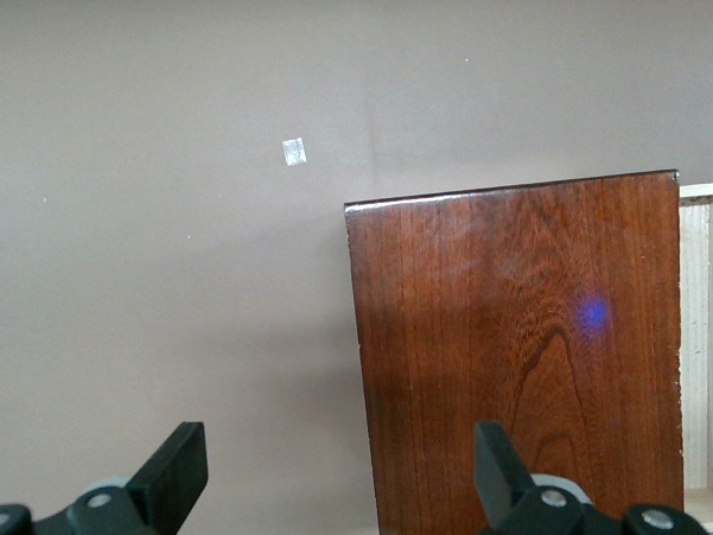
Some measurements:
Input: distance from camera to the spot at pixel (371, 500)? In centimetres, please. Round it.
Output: 60 cm
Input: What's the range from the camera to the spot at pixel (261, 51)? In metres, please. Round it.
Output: 0.54 m
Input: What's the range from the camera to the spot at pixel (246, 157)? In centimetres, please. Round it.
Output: 56 cm
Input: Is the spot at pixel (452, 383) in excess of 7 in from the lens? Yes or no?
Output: Yes
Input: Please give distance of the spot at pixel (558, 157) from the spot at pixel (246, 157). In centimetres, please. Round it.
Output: 37 cm
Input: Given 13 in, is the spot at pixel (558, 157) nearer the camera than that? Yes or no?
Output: No
